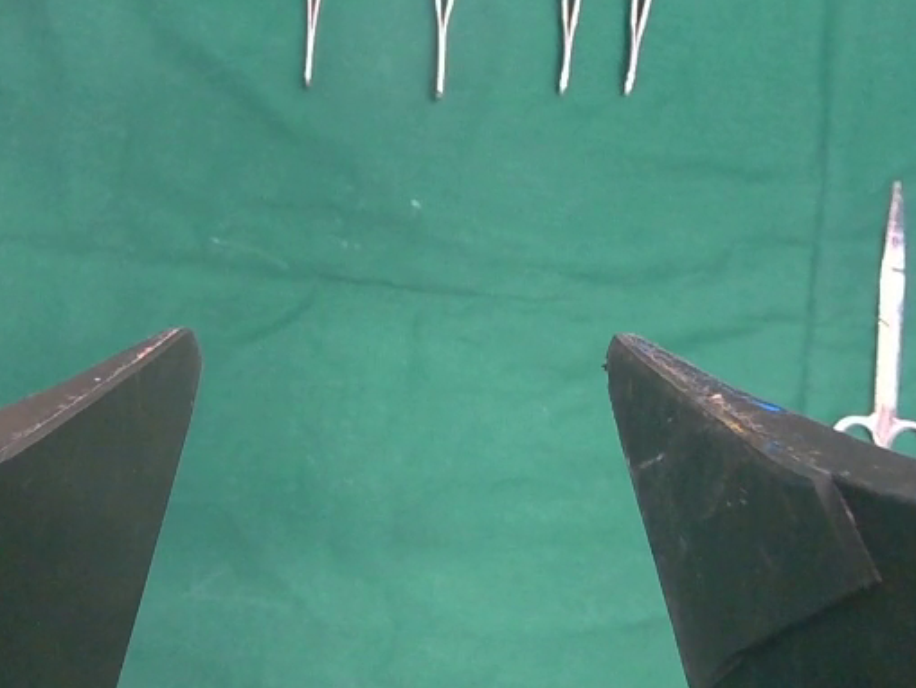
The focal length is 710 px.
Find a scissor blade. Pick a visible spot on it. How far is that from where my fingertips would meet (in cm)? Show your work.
Where the fingertips would meet: pixel (400, 351), depth ≈ 14.9 cm
Scissor blade: pixel (891, 296), depth ≈ 31.7 cm
Forward = object depth - fingertip depth = 31.7 - 14.9 = 16.8 cm
Right of the fingertips ≈ 22.2 cm
Down from the fingertips ≈ -0.4 cm
Straight-line distance = sqrt(forward^2 + right^2 + down^2) = sqrt(16.8^2 + 22.2^2 + (-0.4)^2) = 27.8 cm
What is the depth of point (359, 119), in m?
0.284
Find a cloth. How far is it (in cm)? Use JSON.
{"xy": [94, 161], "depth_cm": 26.9}
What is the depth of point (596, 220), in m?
0.298
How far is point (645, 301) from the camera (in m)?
0.300
